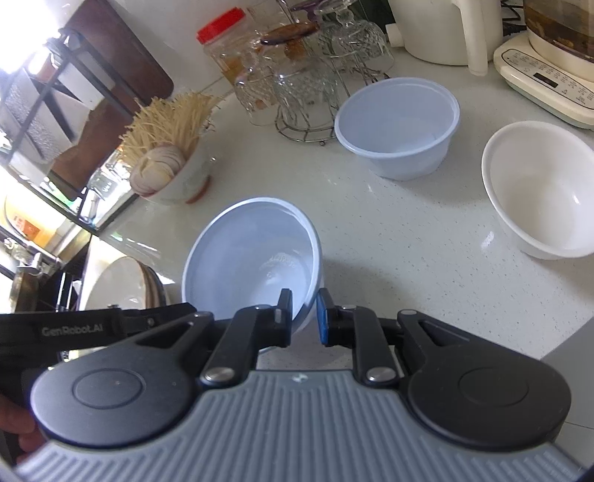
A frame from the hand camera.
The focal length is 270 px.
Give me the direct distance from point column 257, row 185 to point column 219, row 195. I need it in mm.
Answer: approximately 62 millimetres
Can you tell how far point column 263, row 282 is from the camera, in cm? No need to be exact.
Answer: approximately 20 centimetres
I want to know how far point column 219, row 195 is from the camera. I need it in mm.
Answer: approximately 351 millimetres
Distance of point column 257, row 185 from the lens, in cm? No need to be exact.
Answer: approximately 32 centimetres
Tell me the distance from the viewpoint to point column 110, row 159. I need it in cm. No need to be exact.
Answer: approximately 46 centimetres
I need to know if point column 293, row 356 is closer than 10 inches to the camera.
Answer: yes
